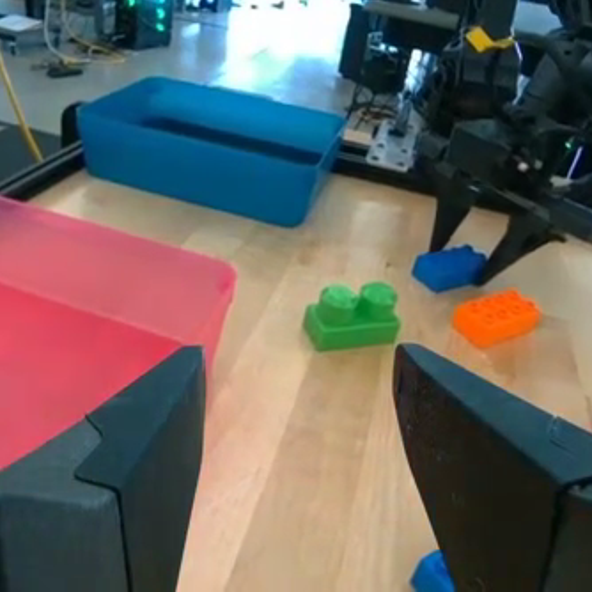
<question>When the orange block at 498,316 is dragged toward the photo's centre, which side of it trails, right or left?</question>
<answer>right</answer>
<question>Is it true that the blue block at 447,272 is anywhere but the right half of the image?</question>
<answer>no</answer>
